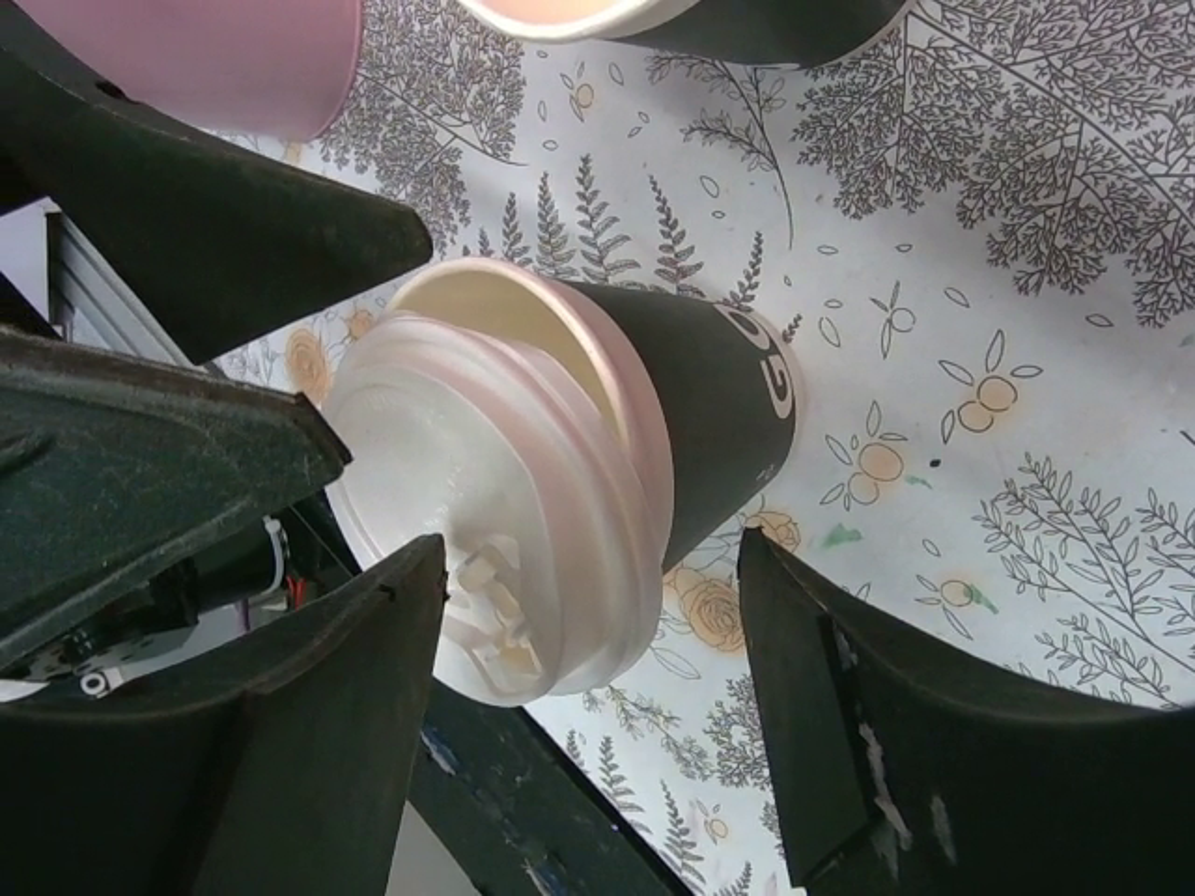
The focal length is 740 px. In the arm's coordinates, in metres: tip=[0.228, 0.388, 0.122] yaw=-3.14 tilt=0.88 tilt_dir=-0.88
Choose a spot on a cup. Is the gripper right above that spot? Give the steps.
Cup: at (264, 66)
Where the gripper would land: (591, 550)
Error right in the image ~ -0.215 m
Error up in the image ~ 0.138 m
Image right, in the arm's axes = (cos(yaw), sin(yaw)) = (cos(-3.14), sin(-3.14)) = (-1.000, -0.002)
Image up, in the arm's axes = (-sin(yaw), cos(yaw)) = (0.002, -1.000)
Move = error right * image right + error up * image up = -0.215 * (-1.000, -0.002) + 0.138 * (0.002, -1.000) = (0.215, -0.138) m
New position = tip + move = (0.228, 0.388) + (0.215, -0.138) = (0.443, 0.250) m
Length of the move = sqrt(0.215**2 + (-0.138)**2) = 0.255 m
Lined up (within 0.02 m)? 0.255 >= 0.02, so no
